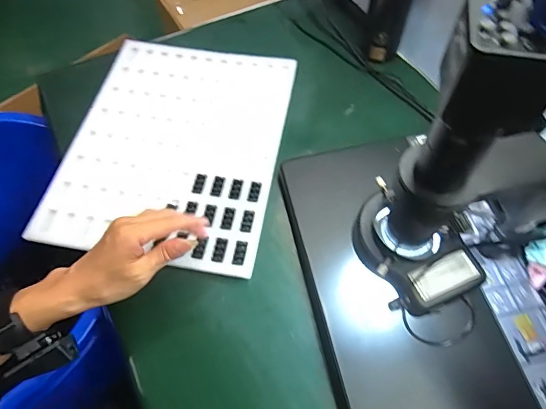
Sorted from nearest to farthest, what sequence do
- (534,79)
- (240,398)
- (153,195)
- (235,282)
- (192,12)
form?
(534,79)
(240,398)
(235,282)
(153,195)
(192,12)

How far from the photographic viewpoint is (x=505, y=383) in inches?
16.83

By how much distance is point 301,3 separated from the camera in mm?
776

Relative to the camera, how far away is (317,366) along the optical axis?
46.3cm

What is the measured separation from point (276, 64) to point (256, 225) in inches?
11.84

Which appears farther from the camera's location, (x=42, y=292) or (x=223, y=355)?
(x=223, y=355)

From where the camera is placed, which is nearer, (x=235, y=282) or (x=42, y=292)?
(x=42, y=292)

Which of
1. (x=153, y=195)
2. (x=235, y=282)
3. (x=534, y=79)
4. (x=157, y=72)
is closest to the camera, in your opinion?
(x=534, y=79)

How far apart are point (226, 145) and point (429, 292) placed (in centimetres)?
35.9

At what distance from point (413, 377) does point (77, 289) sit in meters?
0.359

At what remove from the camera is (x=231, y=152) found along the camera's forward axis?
592mm

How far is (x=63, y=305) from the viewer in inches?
16.19

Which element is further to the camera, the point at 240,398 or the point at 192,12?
the point at 192,12

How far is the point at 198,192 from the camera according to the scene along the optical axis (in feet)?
1.836

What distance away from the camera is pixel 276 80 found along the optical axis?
2.212 feet

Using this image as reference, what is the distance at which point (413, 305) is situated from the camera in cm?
35.0

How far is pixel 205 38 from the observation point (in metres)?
0.760

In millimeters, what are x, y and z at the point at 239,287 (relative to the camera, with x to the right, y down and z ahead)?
(-41, 102, 507)

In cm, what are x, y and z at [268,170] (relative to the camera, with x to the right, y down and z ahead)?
(-0.7, -4.8, 57.9)

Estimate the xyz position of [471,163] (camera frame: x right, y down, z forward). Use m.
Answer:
(0.130, -0.027, 0.271)

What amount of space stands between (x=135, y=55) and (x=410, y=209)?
21.76 inches

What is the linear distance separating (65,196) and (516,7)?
0.546 metres

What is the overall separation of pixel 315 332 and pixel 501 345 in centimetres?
19.8
